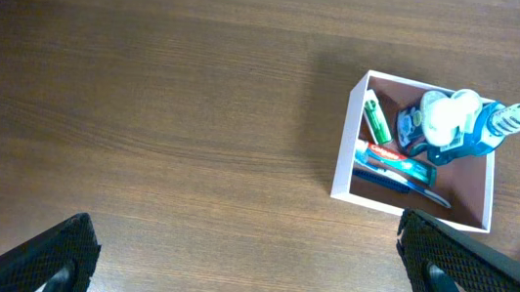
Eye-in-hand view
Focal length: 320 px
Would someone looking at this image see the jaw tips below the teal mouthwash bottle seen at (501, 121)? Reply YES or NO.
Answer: YES
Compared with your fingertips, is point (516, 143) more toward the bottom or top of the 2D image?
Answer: top
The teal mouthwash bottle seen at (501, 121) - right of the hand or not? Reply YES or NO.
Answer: YES
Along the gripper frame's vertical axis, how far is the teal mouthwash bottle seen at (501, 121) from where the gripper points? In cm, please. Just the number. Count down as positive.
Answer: 10.0
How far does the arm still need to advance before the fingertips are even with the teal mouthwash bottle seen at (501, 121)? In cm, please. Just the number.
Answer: 26.8
